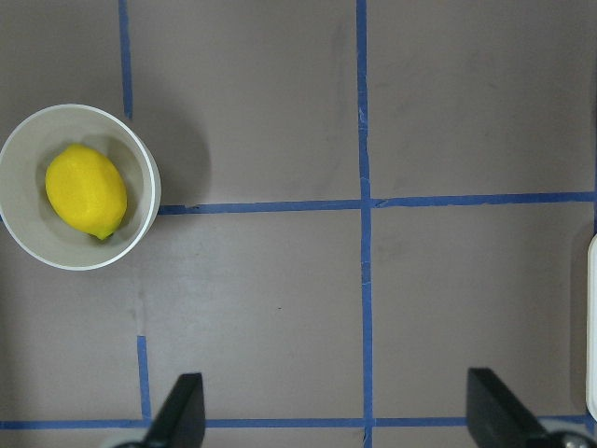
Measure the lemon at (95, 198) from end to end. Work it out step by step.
Physical size ≈ 8.6 cm
Edges: (54, 158), (121, 224)
Apparent size = sqrt((121 - 54)^2 + (224 - 158)^2) = 94 px
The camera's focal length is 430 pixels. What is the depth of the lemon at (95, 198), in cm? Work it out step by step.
Distance = focal length * physical size / apparent size = 430 * 8.6 / 94 = 39.3 cm
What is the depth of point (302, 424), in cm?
47.6
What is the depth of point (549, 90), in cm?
43.2
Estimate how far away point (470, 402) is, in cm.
14.3
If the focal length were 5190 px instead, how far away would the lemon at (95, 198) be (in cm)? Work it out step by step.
Distance = focal length * physical size / apparent size = 5190 * 8.6 / 94 = 474.8 cm
